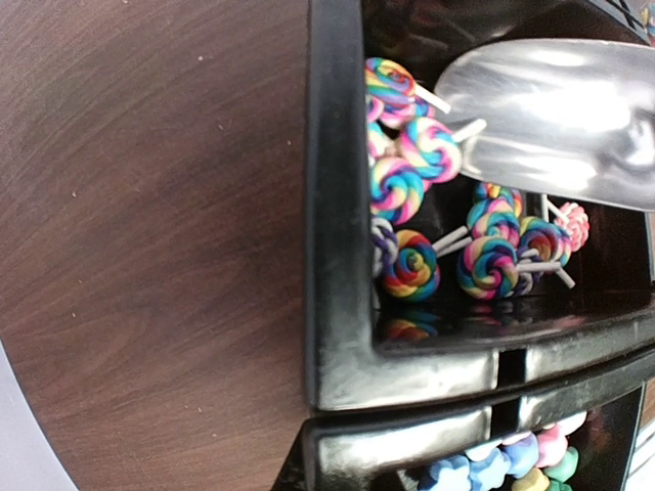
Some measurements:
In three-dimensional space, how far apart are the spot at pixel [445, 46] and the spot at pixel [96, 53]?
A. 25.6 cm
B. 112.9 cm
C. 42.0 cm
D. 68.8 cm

A

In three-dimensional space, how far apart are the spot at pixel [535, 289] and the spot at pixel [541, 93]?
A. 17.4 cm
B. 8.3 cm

B

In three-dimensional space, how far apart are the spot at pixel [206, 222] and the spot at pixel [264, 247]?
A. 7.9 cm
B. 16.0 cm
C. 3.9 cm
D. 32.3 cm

C

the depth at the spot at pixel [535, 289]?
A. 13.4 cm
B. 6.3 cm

A

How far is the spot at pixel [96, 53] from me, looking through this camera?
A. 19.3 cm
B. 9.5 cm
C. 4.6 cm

A

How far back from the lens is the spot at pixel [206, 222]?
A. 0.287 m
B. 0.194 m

B

